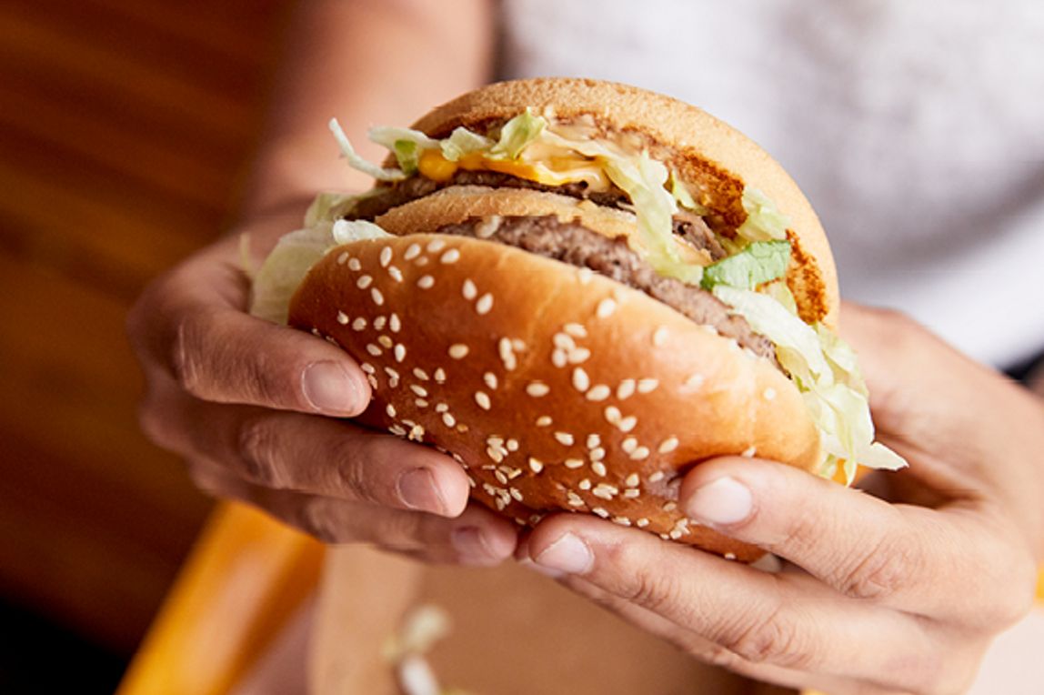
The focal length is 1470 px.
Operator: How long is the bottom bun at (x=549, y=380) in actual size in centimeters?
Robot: 9.7
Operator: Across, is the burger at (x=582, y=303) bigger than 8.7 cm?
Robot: yes
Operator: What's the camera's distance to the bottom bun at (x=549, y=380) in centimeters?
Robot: 26.2
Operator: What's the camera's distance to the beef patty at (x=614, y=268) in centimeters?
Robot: 26.5
